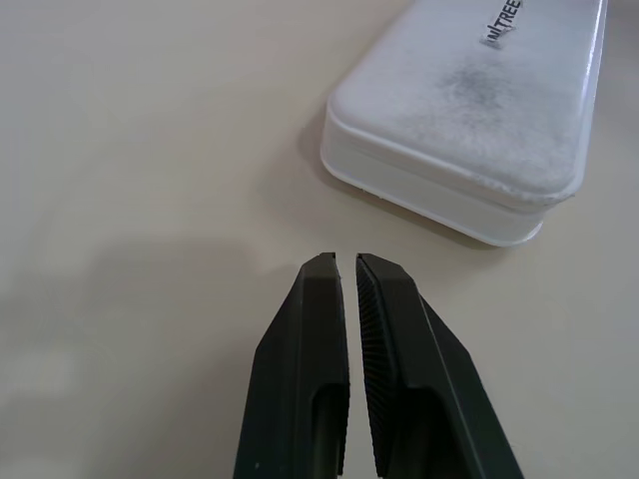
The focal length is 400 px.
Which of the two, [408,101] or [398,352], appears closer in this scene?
[398,352]

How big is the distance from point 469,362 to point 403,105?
91mm

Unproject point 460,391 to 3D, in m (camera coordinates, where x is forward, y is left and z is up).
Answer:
(0.060, -0.022, -0.023)

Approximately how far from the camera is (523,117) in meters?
0.128

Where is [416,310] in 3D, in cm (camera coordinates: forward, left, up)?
(7.0, -1.7, -1.2)

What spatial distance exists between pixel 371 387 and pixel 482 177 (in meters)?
0.077

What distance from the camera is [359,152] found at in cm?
13.4

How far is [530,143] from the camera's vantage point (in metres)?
0.122

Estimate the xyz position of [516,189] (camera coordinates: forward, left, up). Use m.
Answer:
(0.117, -0.059, 0.015)

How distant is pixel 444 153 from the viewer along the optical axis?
12.0 centimetres

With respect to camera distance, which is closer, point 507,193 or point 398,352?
point 398,352

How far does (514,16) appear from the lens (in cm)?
16.1

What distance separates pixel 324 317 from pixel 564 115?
0.380 feet

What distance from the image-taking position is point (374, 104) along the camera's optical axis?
12.9 centimetres

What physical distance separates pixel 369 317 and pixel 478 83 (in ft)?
0.336

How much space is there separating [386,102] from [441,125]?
0.064ft

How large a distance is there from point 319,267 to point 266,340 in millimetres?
21

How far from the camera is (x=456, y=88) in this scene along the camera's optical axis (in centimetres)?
13.4

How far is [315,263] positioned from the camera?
8.6 cm

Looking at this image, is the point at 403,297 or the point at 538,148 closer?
the point at 403,297

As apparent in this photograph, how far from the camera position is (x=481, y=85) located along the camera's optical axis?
0.136 m
